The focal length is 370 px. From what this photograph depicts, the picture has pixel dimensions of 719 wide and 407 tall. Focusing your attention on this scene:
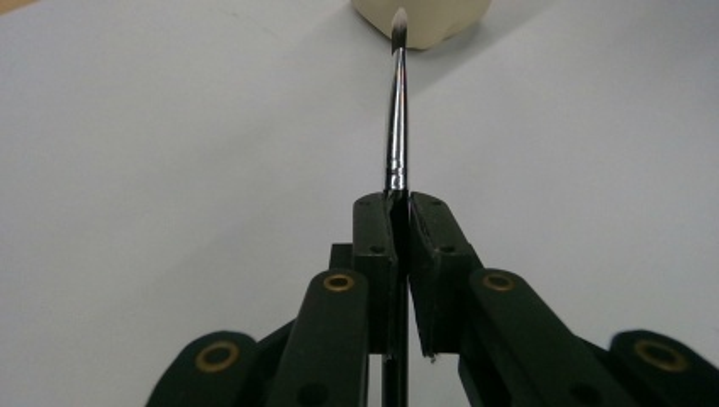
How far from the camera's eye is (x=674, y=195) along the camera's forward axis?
0.203 meters

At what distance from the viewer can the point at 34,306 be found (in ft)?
0.562

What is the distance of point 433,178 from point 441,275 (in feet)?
0.445

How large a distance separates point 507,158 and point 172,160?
0.193 m

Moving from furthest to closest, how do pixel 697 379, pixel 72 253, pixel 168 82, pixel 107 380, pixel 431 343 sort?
pixel 168 82
pixel 72 253
pixel 107 380
pixel 431 343
pixel 697 379

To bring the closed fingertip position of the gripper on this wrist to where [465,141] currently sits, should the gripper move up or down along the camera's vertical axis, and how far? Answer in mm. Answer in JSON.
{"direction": "up", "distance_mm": 44}

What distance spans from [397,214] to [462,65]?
0.191 metres

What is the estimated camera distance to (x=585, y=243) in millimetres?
190

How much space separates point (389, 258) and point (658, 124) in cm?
24.2

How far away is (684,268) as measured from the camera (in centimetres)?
18.5

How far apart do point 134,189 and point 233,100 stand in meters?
0.077

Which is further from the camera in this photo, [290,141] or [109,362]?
[290,141]

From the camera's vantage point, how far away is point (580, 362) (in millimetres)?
50

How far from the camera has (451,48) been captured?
0.253 m

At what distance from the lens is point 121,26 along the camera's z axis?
0.845ft

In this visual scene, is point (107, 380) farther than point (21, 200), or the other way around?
point (21, 200)

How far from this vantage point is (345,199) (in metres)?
0.199

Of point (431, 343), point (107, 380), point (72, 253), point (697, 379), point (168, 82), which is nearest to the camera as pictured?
point (697, 379)

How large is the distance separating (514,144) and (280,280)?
0.503 ft

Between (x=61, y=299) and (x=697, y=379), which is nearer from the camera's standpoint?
(x=697, y=379)

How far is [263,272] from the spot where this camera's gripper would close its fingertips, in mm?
91

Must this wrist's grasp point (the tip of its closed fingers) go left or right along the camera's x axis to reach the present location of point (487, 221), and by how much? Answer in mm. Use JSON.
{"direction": "right", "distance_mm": 58}

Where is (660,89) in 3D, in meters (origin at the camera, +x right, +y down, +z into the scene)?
(0.197, -0.075, 0.239)

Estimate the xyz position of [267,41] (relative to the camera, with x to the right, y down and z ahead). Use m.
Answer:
(-0.064, -0.112, 0.253)

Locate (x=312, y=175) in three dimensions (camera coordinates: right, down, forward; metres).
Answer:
(-0.026, -0.016, 0.205)

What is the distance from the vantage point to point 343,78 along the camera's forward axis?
23.8 cm

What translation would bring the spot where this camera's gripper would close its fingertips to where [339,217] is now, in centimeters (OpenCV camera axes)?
(-2.0, 0.0, 8.1)
